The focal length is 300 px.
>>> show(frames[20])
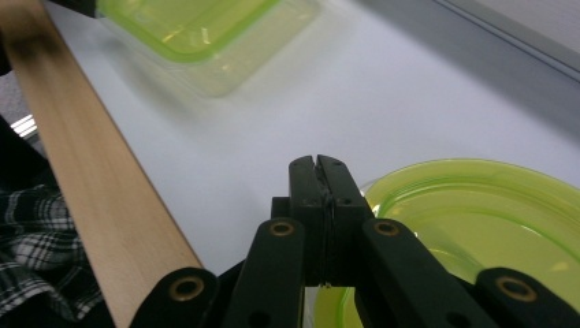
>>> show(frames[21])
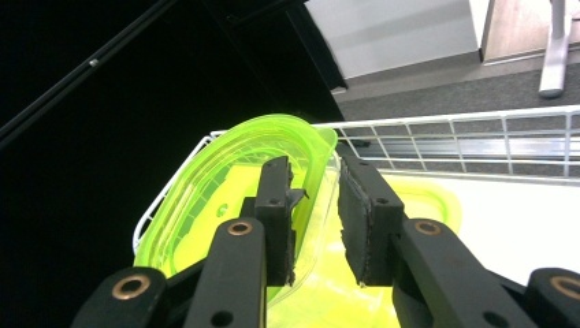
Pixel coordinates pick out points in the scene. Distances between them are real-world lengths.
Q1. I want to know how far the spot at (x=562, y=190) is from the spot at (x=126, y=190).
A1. 118.3 centimeters

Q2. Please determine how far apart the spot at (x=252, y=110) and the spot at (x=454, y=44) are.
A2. 107.4 centimeters

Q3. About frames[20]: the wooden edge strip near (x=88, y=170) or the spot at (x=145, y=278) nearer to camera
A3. The spot at (x=145, y=278)

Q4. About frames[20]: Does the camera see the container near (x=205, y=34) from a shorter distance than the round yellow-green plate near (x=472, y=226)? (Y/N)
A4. N

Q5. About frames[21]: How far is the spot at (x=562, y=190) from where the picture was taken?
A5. 16.2 centimeters

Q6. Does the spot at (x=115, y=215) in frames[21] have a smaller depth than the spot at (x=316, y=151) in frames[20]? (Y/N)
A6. N

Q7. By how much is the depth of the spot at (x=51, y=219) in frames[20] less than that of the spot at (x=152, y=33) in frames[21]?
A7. 83.7 centimeters

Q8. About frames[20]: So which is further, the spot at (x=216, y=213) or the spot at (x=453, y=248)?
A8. The spot at (x=216, y=213)

